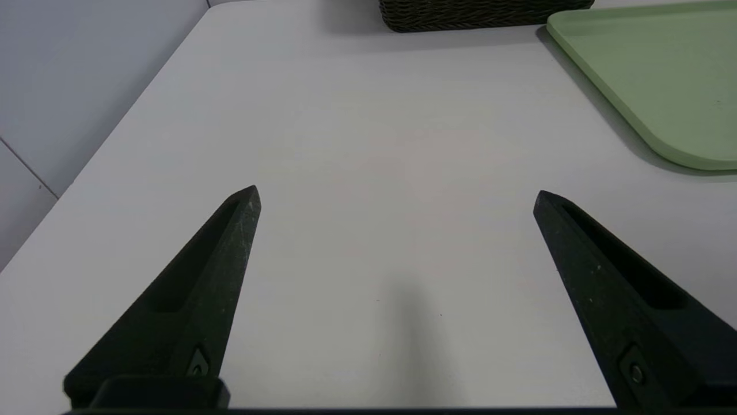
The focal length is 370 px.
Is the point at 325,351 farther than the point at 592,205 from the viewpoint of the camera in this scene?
No

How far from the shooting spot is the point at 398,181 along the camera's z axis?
0.258 m

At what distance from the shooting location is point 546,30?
0.413 meters

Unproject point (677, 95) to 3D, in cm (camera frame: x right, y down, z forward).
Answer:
(25.8, -9.5, 30.5)

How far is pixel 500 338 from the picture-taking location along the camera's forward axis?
17.6cm

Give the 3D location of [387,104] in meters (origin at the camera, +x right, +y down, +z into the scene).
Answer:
(0.018, -0.093, 0.328)

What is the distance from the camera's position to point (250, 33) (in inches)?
18.24

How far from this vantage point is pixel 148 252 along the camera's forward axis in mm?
228

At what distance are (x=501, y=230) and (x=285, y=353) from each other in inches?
5.49

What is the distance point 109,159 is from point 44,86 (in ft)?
0.217

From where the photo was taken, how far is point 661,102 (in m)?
0.299

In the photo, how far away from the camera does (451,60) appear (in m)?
0.377

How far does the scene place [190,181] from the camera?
0.272 metres

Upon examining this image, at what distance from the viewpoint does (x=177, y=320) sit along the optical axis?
0.072 metres

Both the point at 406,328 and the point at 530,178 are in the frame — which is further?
the point at 530,178

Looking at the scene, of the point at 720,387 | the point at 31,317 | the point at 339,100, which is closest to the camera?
the point at 720,387

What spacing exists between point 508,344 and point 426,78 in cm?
26.1

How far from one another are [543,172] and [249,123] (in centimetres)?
23.7

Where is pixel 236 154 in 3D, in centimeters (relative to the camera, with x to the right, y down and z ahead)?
(-10.3, -4.4, 29.0)

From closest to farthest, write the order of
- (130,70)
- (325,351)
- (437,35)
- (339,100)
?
(325,351) → (339,100) → (130,70) → (437,35)

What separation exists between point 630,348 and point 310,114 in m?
0.290

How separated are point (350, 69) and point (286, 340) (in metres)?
0.285
